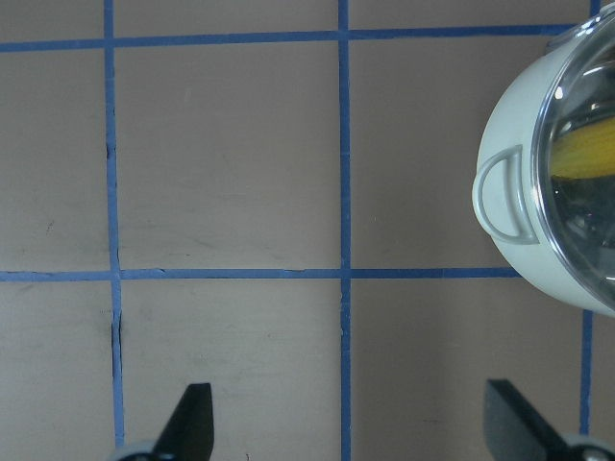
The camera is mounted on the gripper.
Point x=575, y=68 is 0.128 meters above the tabletop.
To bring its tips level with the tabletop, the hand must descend 0.291 meters.
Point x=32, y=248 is 0.000 meters above the tabletop.
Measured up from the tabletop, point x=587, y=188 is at 0.047 meters.
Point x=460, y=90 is 0.000 meters above the tabletop.
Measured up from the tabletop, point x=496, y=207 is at 0.094 meters.
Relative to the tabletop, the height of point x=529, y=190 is 0.132 meters.
